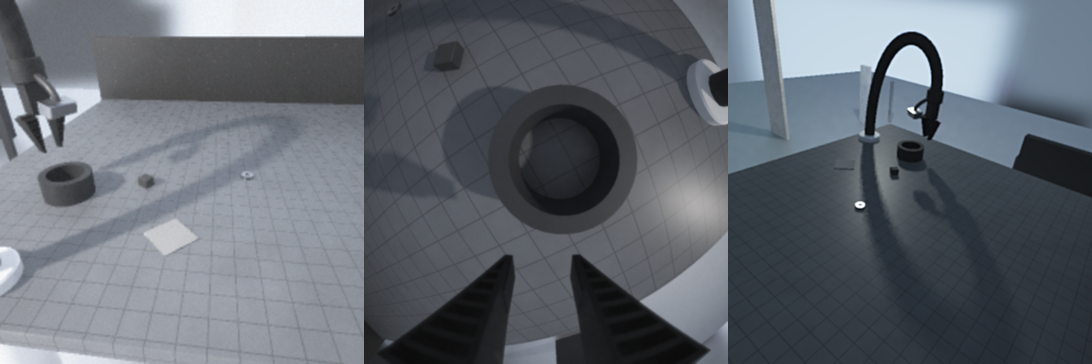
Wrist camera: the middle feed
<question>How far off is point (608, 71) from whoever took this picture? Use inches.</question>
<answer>5.9 inches.</answer>
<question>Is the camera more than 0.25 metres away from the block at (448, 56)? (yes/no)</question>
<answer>no</answer>
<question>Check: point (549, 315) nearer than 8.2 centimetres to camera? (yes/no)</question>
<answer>no</answer>
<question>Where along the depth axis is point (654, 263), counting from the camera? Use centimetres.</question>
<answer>Somewhere near 18.3 centimetres.</answer>
